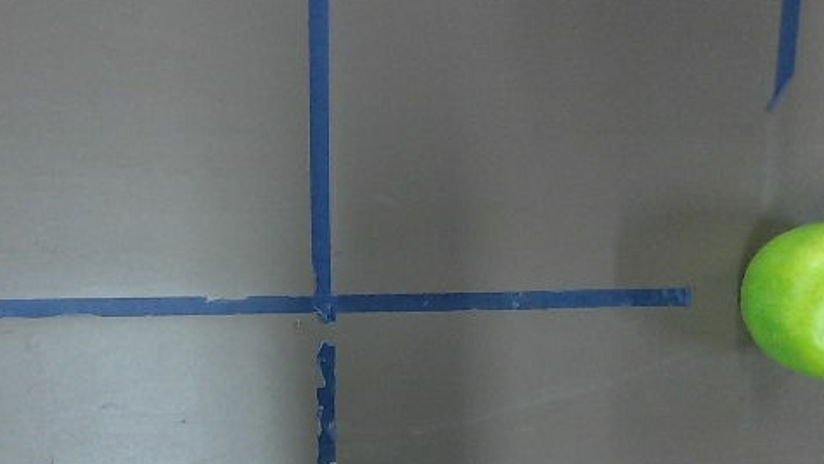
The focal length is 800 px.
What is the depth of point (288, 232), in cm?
42.5
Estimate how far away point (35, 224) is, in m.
0.420
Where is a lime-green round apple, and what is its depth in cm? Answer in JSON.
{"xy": [793, 298], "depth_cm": 38.6}
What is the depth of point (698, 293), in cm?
43.6
